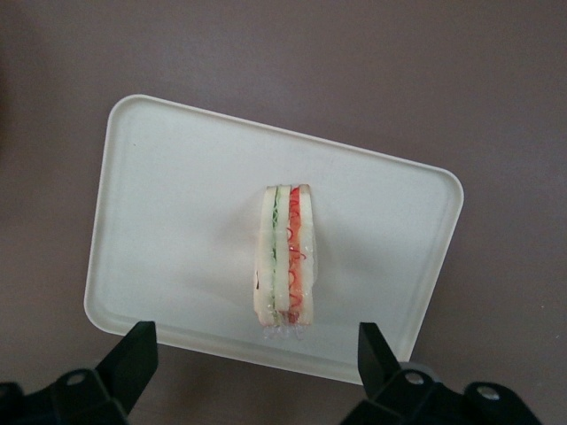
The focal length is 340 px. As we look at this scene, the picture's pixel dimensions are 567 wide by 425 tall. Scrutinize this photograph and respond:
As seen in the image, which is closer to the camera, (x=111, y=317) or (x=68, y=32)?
(x=68, y=32)

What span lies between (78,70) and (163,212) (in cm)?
16.6

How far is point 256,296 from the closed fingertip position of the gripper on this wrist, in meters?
0.145

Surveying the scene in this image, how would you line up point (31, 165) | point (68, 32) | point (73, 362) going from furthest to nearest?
1. point (73, 362)
2. point (31, 165)
3. point (68, 32)

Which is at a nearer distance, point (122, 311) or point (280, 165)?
point (280, 165)

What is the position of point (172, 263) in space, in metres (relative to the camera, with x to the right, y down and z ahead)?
(-0.126, 0.051, 0.382)

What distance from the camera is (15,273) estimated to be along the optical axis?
385mm

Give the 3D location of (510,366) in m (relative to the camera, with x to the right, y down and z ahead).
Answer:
(0.270, 0.179, 0.410)

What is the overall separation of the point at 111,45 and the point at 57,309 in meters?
0.296

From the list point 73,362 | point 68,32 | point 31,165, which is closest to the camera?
point 68,32

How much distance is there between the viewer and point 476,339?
40.3 centimetres

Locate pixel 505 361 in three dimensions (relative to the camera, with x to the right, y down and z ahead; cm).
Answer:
(26.3, 17.3, 40.9)

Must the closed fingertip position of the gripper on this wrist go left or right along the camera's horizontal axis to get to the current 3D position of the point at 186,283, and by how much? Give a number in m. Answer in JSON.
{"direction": "left", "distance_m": 0.100}

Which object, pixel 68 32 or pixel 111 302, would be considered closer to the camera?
pixel 68 32

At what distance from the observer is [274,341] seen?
0.401 m

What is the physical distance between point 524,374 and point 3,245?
0.622 metres

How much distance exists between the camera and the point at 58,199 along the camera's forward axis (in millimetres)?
370

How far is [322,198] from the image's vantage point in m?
0.369

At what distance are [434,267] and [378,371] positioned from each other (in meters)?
0.301

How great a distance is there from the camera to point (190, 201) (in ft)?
1.211

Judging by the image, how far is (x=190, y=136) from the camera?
1.170ft

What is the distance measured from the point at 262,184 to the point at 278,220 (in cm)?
6.3

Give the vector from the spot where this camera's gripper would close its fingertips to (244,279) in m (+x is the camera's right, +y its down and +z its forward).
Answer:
(-0.034, 0.017, 0.222)

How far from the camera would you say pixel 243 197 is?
1.210ft

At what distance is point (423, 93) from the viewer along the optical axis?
35.1cm

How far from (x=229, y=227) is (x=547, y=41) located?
374mm

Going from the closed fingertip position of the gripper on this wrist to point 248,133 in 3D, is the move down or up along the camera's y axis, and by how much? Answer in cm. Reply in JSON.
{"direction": "up", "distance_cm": 14.0}
